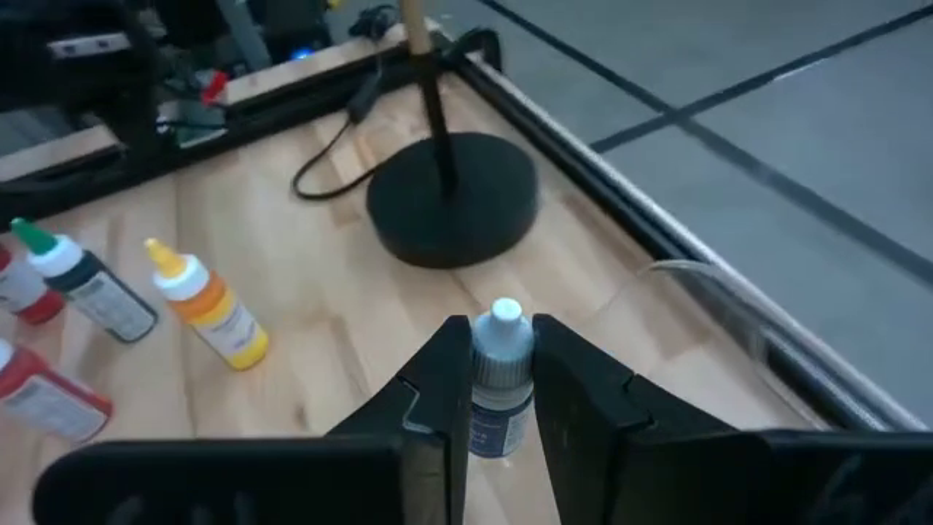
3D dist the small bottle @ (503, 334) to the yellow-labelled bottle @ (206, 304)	26.1 centimetres
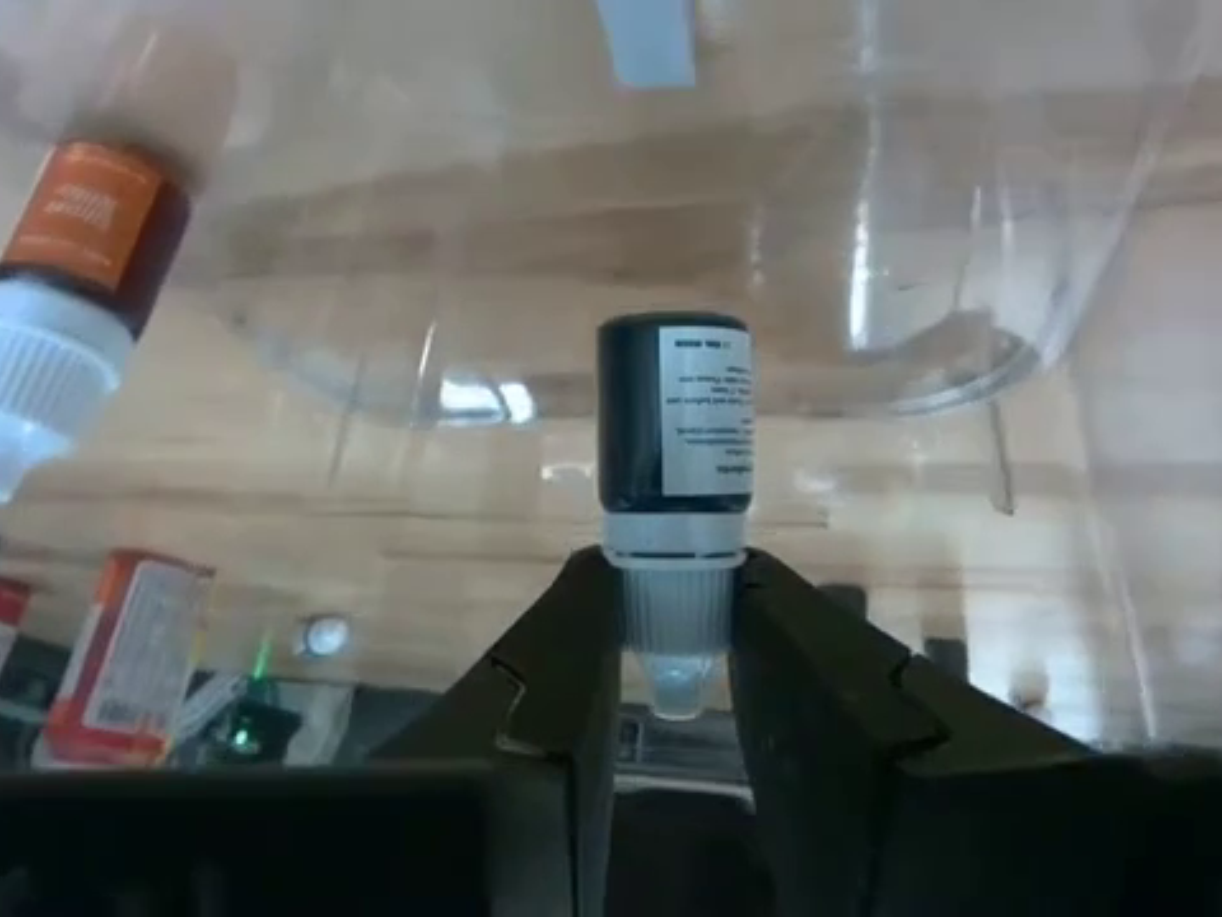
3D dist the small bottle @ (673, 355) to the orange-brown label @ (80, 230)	7.7 centimetres
